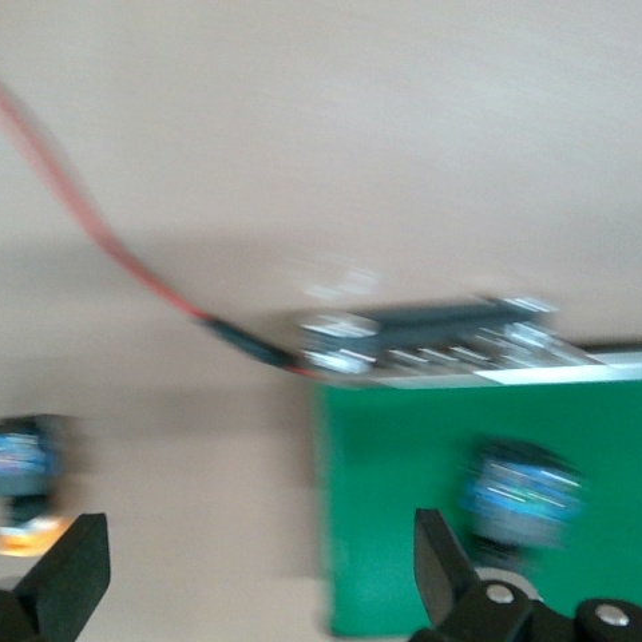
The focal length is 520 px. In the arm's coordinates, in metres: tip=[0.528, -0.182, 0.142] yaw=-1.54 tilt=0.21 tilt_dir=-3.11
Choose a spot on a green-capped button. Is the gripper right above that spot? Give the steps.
Green-capped button: pixel (519, 496)
Spot straight below the gripper: (278, 360)
Gap right in the image ~ 0.120 m
Gap up in the image ~ -0.050 m
Image right, in the arm's axes = (cos(yaw), sin(yaw)) = (cos(-1.54), sin(-1.54)) = (0.031, -1.000)
Image up, in the arm's axes = (-sin(yaw), cos(yaw)) = (1.000, 0.031)
Move = gap right * image right + gap up * image up = 0.120 * (0.031, -1.000) + (-0.050) * (1.000, 0.031) = (-0.046, -0.122) m
Target = tip + move = (0.528, -0.182) + (-0.046, -0.122) = (0.482, -0.304) m
Length of the move = sqrt((-0.046)**2 + (-0.122)**2) = 0.130 m
Lined up (within 0.02 m)? 0.130 >= 0.02, so no
